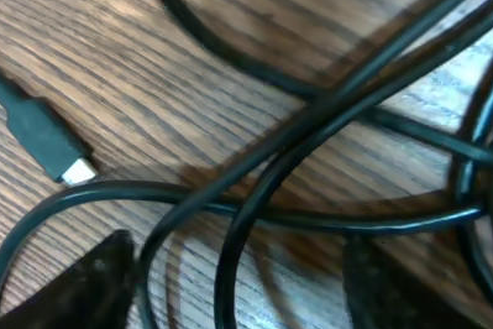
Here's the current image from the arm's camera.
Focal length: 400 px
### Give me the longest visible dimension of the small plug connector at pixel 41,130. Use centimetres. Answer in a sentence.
I'd guess 3.2cm.

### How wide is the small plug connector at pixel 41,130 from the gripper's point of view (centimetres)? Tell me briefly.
About 1.3cm.

